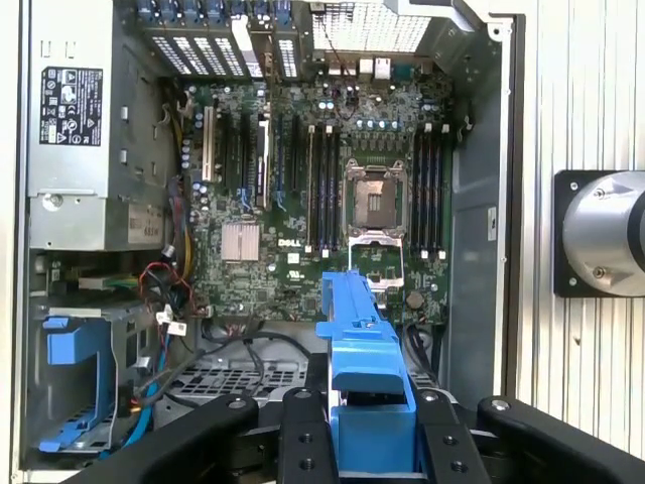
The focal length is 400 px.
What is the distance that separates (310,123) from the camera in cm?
47.7

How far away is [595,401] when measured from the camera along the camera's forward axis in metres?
0.52

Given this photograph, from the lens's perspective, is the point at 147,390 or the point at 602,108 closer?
the point at 147,390

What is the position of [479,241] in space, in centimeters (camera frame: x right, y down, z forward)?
(15.8, -0.6, 40.1)

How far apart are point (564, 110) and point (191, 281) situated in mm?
513

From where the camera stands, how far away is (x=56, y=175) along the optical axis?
328 millimetres

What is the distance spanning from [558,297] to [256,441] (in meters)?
0.53

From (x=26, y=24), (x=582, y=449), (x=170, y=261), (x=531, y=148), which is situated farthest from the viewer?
(x=531, y=148)

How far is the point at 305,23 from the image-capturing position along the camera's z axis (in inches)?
14.54

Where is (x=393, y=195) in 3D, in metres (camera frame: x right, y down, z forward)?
(0.086, -0.063, 0.479)

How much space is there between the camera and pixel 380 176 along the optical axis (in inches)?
18.90

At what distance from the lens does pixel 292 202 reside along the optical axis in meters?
0.48

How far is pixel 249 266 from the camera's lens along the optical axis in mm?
481

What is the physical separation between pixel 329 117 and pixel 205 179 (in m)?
0.17

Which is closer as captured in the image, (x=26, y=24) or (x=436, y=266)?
(x=26, y=24)

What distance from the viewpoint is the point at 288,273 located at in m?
0.48

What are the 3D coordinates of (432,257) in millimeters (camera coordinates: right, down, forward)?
(134, 12, 481)

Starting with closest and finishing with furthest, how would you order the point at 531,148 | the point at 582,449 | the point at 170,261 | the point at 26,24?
the point at 582,449
the point at 26,24
the point at 170,261
the point at 531,148

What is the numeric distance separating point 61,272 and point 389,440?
367mm

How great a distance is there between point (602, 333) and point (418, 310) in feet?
0.84

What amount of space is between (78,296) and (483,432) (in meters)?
0.38

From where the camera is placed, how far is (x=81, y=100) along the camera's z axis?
12.93 inches

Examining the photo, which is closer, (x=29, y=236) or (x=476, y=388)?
(x=29, y=236)
